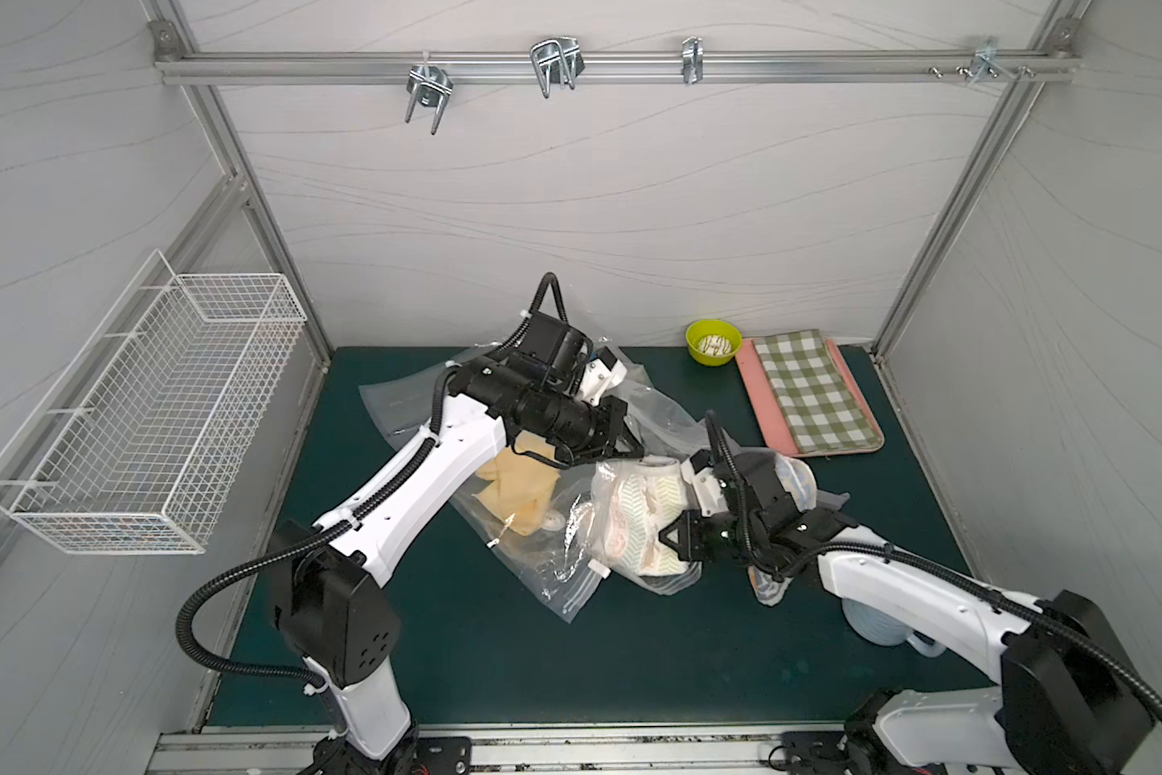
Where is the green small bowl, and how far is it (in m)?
(709, 342), 1.209 m
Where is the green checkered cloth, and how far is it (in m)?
(824, 412), 1.128 m
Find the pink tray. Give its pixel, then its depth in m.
(771, 423), 1.124 m
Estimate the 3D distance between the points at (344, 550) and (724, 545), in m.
0.458
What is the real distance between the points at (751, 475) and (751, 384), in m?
0.549
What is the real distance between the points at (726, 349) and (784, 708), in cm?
65.3
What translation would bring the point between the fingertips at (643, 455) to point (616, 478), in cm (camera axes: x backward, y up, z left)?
4.0, -2.5, 3.7
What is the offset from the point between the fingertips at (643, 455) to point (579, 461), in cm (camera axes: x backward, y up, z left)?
4.2, -0.4, 8.2
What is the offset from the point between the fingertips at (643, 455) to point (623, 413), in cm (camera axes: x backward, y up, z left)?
7.2, 5.5, 3.1
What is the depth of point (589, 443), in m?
0.687
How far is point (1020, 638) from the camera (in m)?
0.446
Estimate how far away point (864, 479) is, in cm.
105.6
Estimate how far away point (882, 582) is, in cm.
54.5
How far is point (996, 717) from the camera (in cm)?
49.1
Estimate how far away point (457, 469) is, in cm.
52.0
